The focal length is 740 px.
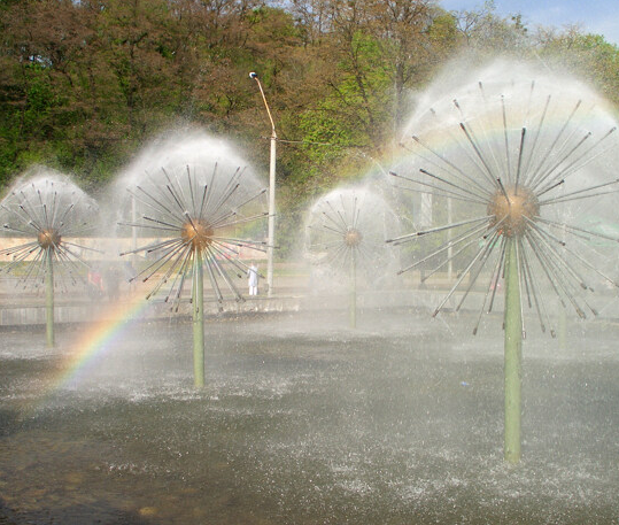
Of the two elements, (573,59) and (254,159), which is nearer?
(573,59)

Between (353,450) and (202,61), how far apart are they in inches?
2010

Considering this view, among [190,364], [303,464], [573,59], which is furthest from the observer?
[573,59]

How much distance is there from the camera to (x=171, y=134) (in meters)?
52.6

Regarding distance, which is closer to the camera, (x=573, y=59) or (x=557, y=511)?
(x=557, y=511)

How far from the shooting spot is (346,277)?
30.2 metres

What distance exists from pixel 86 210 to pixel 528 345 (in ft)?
43.9

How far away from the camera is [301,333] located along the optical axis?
64.7 feet

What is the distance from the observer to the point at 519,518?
22.0 feet

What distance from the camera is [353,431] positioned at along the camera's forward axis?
9.56 metres

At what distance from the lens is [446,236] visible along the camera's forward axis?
35.8m

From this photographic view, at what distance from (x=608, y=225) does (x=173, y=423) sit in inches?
645

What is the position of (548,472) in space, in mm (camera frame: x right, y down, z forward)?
(2527, 2223, 7861)

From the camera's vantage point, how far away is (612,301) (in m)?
20.8

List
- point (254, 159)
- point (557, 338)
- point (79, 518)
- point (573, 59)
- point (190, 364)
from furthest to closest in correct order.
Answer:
point (254, 159) > point (573, 59) > point (557, 338) > point (190, 364) > point (79, 518)

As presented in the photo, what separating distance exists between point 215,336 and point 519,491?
12.9 metres

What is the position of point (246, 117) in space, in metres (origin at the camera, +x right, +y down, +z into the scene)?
(-4.24, -9.71, 49.82)

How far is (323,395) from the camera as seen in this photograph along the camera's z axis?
38.8ft

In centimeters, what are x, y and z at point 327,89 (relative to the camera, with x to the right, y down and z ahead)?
(105, -991, 4238)

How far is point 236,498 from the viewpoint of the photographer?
7287mm

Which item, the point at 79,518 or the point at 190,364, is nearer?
the point at 79,518

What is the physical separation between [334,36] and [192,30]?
18954 millimetres

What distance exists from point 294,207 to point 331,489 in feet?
117
